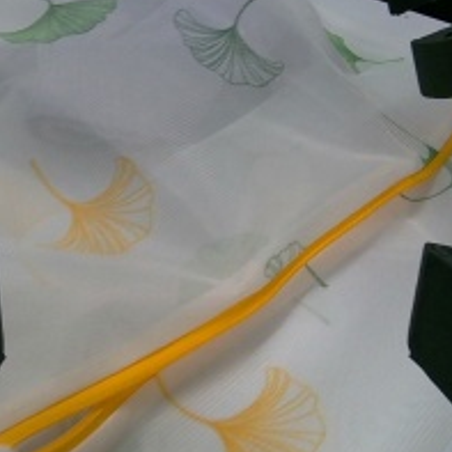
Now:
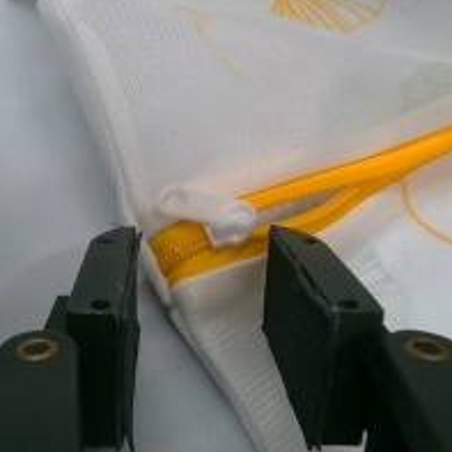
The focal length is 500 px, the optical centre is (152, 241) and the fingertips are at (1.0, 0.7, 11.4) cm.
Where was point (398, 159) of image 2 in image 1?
[136, 373]
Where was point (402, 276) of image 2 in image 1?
out of view
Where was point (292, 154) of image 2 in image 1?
[52, 380]
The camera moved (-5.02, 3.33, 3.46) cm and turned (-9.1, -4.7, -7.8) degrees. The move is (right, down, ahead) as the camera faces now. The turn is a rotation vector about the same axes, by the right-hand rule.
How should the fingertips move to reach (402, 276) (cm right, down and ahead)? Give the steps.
Match in image 1: out of view, so can't triangulate
Depth by eye: about 10.6 cm
Right of the camera = (x - centre x) * depth / focal length = (402 - 152) * 10.6 / 500 = 5.3 cm
Down from the camera = (y - centre y) * depth / focal length = (276 - 241) * 10.6 / 500 = 0.7 cm
Offset = (right, down, depth) - fingertips = (5.3, 0.7, 10.6) - (1.0, 0.7, 11.4) = (4.3, 0.0, -0.8) cm
Between the fingers? maybe
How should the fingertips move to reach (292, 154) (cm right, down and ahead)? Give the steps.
Match in image 1: (52, 380)
Lens distortion: small
Corrected for the turn = (52, 380) rotated by (9.1, 4.7, 7.8) degrees = (84, 285)
Parallax in x = 84 - 292 = -208 px
Pixels from centre = 84 - 152 = -68 px
Depth = (focal length * move right - pixels from centre * move ahead) / parallax = (500 * (-5.02) - (-68) * 3.46) / (-208) = (-2510 - (-235.28)) / (-208) = -2274.72 / (-208) = 10.9 cm
Right of the camera = (x - centre x) * depth / focal length = (292 - 152) * 10.9 / 500 = 3.1 cm
Down from the camera = (y - centre y) * depth / focal length = (154 - 241) * 10.9 / 500 = -1.9 cm
Offset = (right, down, depth) - fingertips = (3.1, -1.9, 10.9) - (1.0, 0.7, 11.4) = (2.1, -2.6, -0.5) cm
Between the fingers? no
